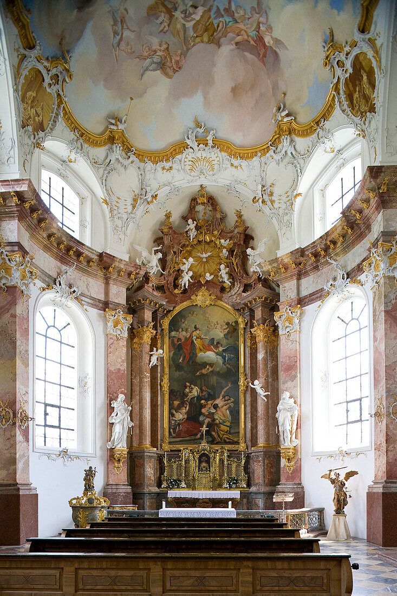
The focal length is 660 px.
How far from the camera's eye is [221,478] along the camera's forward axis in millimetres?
20750

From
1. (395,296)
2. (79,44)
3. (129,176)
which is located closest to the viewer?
(395,296)

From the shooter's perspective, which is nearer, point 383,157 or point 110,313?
point 383,157

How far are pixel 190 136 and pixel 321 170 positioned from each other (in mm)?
4247

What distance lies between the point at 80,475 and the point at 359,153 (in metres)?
12.0

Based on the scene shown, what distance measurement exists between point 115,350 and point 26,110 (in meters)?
7.56

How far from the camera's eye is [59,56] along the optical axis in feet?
57.8

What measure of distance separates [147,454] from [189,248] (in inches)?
277

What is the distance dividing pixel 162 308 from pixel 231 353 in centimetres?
277

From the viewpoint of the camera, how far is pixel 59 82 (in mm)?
18094

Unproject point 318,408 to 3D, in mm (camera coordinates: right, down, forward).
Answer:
(3549, 3268, 19672)

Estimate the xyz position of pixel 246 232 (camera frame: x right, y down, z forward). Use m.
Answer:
(1.66, -2.24, 22.81)

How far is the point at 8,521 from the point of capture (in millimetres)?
14133

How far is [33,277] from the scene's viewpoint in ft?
53.4

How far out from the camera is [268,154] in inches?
826

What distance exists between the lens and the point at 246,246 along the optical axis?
2275cm

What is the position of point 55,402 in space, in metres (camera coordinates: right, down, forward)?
(-4.00, 2.91, 18.55)

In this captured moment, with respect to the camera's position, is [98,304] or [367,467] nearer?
[367,467]

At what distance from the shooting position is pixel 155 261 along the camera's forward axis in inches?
876

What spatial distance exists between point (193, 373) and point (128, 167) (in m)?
7.00

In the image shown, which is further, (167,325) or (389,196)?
(167,325)

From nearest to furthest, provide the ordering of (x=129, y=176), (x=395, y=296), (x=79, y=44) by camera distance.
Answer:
(x=395, y=296) → (x=79, y=44) → (x=129, y=176)

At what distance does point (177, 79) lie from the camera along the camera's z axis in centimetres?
1998
